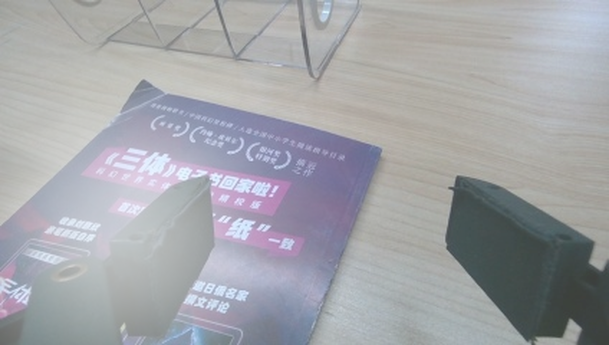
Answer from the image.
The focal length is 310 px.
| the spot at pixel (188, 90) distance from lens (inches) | 10.0 |
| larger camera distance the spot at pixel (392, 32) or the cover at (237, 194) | spot at pixel (392, 32) |
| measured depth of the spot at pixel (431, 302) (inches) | 5.4 |
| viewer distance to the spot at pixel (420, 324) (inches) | 5.2 |
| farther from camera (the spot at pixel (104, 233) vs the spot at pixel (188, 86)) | spot at pixel (188, 86) |
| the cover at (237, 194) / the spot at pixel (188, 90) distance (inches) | 4.9 |
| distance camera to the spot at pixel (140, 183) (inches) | 7.3 |
